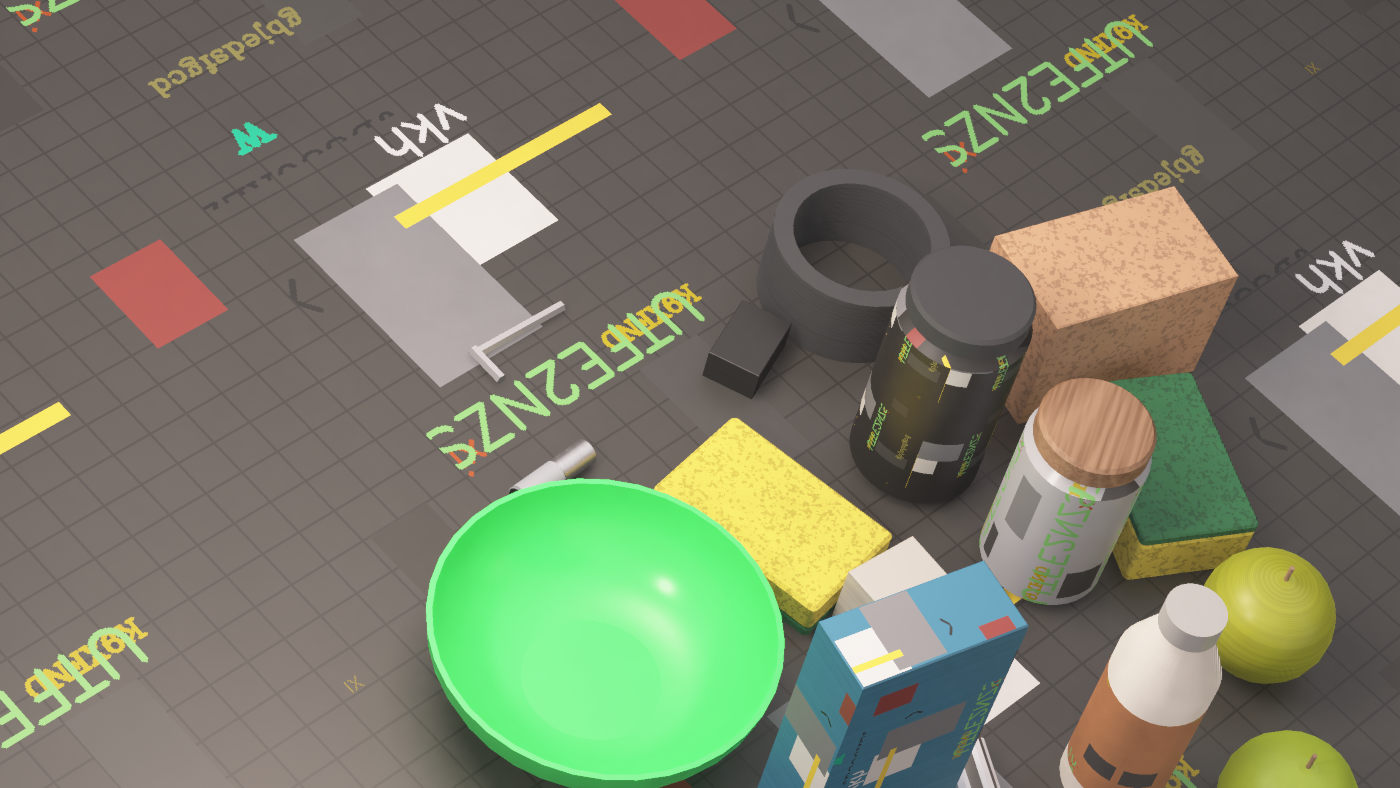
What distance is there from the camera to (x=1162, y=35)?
2.02 metres

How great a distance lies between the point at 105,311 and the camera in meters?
1.75

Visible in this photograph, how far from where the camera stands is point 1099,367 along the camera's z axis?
1.80 m

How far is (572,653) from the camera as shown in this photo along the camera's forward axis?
166.5cm

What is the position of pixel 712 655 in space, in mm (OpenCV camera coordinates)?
(6, 129, 1669)

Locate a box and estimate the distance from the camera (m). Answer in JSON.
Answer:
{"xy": [1116, 294], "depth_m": 1.772}

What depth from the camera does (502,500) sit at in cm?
165.5

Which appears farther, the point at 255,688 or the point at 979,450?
the point at 979,450

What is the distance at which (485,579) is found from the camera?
1.66 meters

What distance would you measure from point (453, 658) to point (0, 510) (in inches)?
9.36

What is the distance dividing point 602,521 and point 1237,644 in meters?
0.33

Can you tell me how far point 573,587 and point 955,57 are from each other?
46.7 cm

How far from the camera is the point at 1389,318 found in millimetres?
1913

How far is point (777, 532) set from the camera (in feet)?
5.61

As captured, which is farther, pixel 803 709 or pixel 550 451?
pixel 550 451

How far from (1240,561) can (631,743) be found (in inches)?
12.86

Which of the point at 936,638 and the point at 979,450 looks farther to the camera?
the point at 979,450

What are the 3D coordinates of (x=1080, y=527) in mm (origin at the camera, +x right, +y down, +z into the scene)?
(190, 67, 1682)
